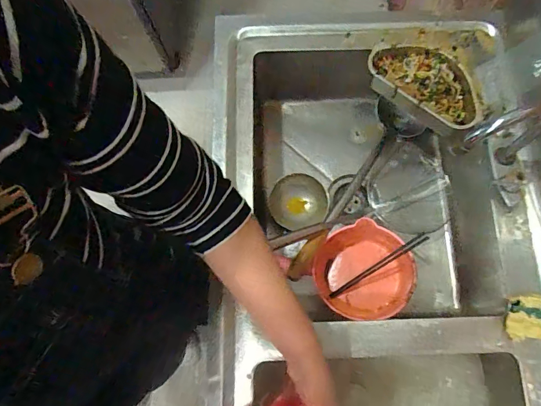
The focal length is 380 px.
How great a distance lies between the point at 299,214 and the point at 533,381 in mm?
487

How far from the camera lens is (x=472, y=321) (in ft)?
1.833

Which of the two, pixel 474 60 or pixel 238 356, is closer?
pixel 238 356

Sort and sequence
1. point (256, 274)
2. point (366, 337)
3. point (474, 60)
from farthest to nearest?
point (474, 60)
point (366, 337)
point (256, 274)

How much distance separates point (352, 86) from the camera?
0.732m

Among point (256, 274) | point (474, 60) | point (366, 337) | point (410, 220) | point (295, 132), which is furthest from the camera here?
point (295, 132)

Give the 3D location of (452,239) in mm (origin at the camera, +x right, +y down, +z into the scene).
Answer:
(378, 77, 763)

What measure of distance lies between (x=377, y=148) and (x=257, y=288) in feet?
1.734

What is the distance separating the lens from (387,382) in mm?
666

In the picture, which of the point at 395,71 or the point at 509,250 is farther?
the point at 395,71

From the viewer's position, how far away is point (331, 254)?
77.8 centimetres

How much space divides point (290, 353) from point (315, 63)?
52.5cm

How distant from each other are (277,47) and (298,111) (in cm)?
17.0

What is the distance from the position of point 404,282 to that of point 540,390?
0.265 meters

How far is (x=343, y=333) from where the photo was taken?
22.37 inches

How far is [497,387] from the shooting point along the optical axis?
2.020 feet

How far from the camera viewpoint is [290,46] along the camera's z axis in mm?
710

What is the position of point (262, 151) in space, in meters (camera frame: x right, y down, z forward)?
(-0.016, -0.118, 0.871)

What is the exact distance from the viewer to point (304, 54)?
0.709 m

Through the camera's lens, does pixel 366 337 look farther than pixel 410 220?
No

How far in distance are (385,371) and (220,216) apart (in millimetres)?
458

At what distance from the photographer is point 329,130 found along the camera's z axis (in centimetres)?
84.8

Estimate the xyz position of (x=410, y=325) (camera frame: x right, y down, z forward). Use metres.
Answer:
(0.215, 0.187, 0.566)
